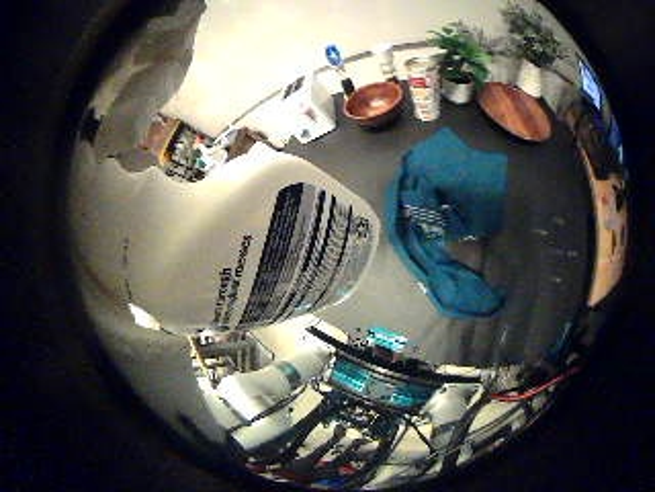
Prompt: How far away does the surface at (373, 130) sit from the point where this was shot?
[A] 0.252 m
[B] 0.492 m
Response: [B] 0.492 m

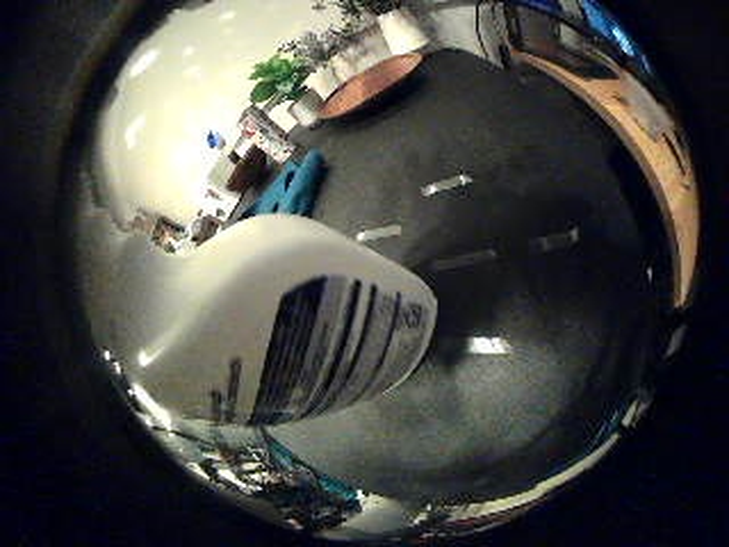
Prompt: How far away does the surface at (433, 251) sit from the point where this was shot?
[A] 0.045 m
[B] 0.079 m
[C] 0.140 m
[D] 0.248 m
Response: [C] 0.140 m

